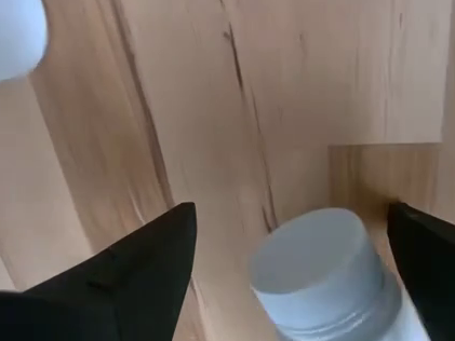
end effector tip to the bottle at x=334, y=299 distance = 0.03 meters
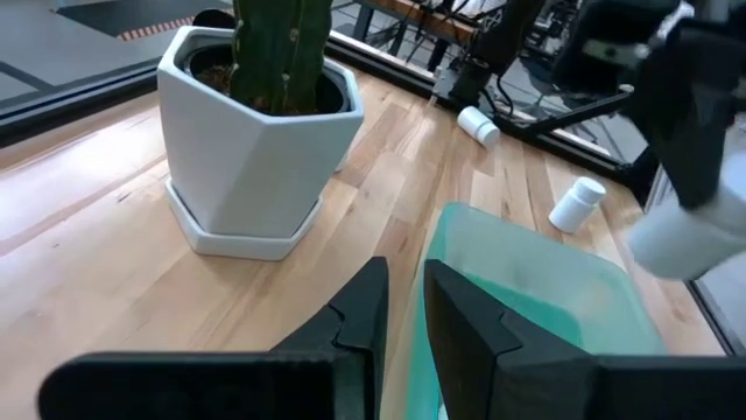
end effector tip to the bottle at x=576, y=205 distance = 0.45 meters
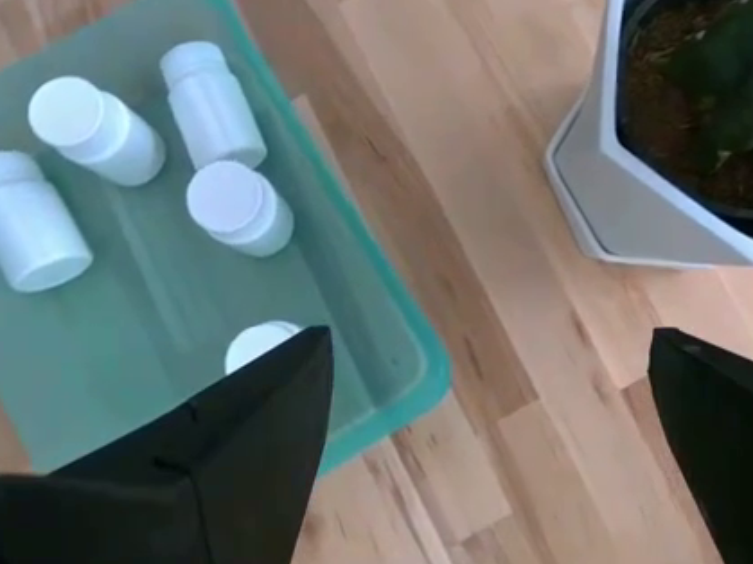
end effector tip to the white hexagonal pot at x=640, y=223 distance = 0.18 meters
